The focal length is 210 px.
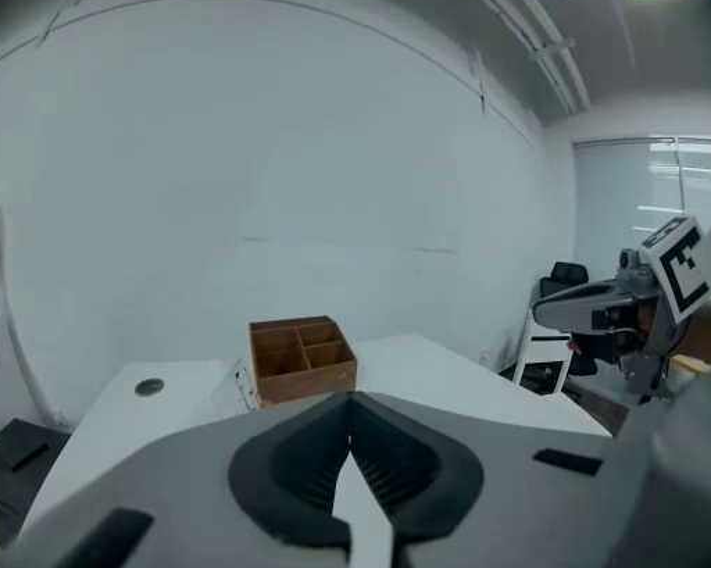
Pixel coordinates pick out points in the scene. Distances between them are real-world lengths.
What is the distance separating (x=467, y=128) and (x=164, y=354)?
182.4 centimetres

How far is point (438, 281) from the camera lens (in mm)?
1047

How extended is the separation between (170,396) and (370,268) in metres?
0.757

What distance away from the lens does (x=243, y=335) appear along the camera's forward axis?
664 mm

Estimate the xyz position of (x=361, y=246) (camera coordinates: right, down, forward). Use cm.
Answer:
(2.5, -14.8, 82.0)

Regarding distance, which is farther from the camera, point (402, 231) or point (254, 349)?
point (402, 231)

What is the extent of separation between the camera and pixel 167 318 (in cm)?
53.7

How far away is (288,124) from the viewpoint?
2.017 ft

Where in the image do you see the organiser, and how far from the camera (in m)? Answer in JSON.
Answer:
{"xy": [303, 357], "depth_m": 0.384}

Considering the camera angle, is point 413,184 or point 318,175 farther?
point 413,184

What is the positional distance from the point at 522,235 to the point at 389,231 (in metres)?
1.390

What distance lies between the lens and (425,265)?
39.05 inches

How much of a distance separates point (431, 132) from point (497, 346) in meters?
1.640

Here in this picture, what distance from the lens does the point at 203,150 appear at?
1.674 feet

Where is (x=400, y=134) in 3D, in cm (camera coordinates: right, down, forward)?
(20.5, -67.0, 82.0)

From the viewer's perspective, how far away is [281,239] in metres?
0.678

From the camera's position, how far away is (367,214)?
0.810 metres

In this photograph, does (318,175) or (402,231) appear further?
(402,231)
